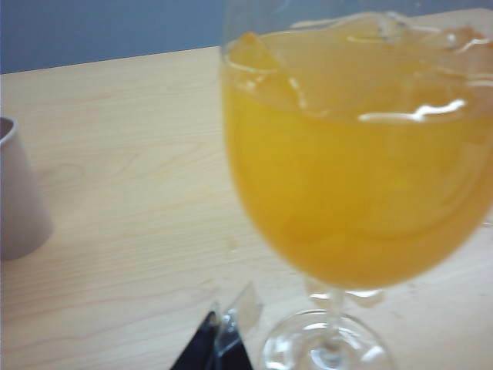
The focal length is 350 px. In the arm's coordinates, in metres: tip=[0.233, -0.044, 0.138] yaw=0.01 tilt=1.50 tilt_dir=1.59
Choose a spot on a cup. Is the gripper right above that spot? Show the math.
Cup: pixel (26, 225)
Going straight down, the gripper lands: below the image
Offset right in the image ~ -0.175 m
Offset up in the image ~ 0.148 m
Image right, in the arm's axes = (cos(yaw), sin(yaw)) = (cos(0.01), sin(0.01)) = (1.000, 0.010)
Image up, in the arm's axes = (-sin(yaw), cos(yaw)) = (-0.010, 1.000)
Move = offset right * image right + offset up * image up = -0.175 * (1.000, 0.010) + 0.148 * (-0.010, 1.000) = (-0.176, 0.146) m
New position = tip + move = (0.233, -0.044) + (-0.176, 0.146) = (0.057, 0.102) m
Distance to move = sqrt((-0.176)**2 + 0.146**2) = 0.229 m
Lined up (within 0.02 m)? 0.229 >= 0.02, so no
